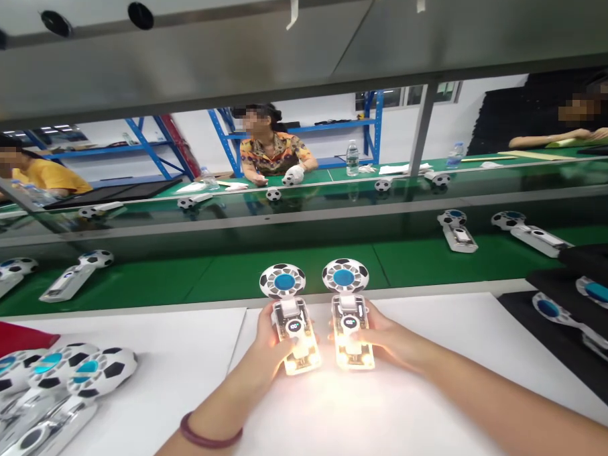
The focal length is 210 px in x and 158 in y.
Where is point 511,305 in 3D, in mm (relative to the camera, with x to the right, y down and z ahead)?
(325, 160, 314)

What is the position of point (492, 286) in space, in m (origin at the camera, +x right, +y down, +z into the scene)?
(0.343, 0.141, 0.368)

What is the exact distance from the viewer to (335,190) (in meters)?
1.25

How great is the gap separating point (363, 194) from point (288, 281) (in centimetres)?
116.5

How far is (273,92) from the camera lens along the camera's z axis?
91.7cm

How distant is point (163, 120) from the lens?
120.50 inches

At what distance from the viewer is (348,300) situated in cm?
28.4

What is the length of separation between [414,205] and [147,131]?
3801 millimetres

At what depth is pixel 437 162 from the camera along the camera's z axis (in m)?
1.18

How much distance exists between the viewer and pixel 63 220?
135.2 centimetres

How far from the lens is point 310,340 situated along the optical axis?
0.28 m

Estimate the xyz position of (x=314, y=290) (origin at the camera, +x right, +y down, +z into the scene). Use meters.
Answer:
(0.022, 0.165, 0.417)

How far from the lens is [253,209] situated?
3920mm

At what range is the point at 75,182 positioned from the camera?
160.1 centimetres
